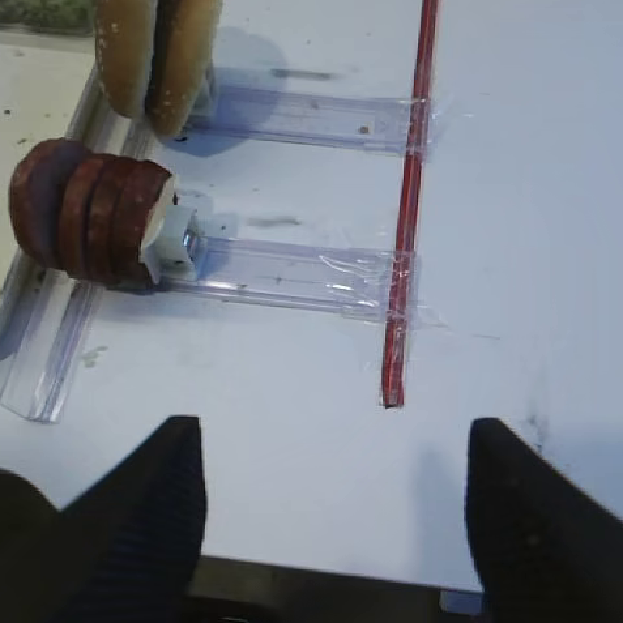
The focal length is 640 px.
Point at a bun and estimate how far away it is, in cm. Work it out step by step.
Location: (126, 18)
Endpoints: (95, 57), (152, 57)
Size in pixels = 152 - 95 = 57 px
Actual size: about 2.9 cm
Depth = focal length * actual size / size in pixels = 640 * 2.9 / 57 = 32.6 cm
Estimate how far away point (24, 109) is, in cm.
39.6
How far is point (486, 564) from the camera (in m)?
0.072
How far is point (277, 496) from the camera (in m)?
0.294
